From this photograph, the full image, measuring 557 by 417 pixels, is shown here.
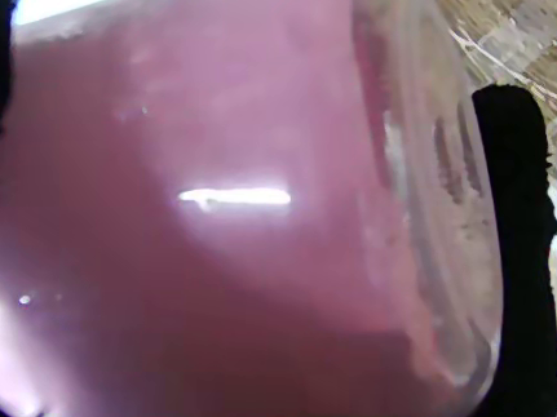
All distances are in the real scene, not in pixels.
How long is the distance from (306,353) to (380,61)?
0.113 feet

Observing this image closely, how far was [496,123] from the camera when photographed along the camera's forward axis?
124mm

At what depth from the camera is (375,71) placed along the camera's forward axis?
76mm

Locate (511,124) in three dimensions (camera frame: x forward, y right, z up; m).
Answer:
(0.123, 0.041, 0.015)

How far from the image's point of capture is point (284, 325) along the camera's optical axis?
0.082m

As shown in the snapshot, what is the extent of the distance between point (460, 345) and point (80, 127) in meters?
0.052

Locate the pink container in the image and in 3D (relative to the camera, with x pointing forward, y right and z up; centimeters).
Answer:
[226,186], at (7.9, -0.6, 0.3)

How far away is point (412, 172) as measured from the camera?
0.259ft

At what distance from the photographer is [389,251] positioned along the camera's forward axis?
3.08 inches

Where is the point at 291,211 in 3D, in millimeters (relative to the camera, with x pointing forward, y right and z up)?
(78, 1, 0)

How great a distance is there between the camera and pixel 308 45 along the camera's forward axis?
0.076 m

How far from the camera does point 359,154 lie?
0.248 ft

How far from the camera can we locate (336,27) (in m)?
0.076

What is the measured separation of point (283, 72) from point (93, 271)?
0.033m
